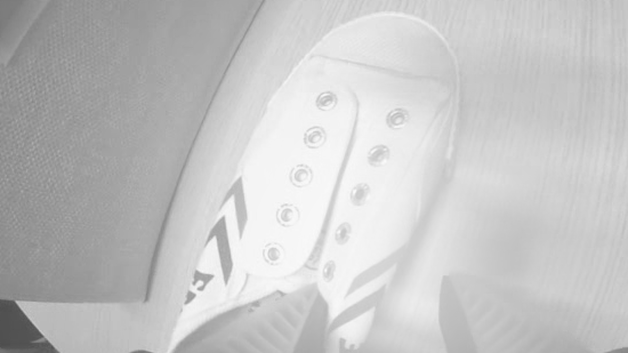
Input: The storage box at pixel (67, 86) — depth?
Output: 13.8 centimetres.
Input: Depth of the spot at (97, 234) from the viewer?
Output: 18.1 centimetres.
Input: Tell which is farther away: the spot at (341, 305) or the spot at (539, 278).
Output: The spot at (539, 278).
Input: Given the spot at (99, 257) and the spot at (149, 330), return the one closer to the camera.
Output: The spot at (99, 257).
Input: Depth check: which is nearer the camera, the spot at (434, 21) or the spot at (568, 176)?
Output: The spot at (568, 176).
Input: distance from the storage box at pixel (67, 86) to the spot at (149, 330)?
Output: 19.4 centimetres.
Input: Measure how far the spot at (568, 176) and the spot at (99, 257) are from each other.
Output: 25.3 centimetres.
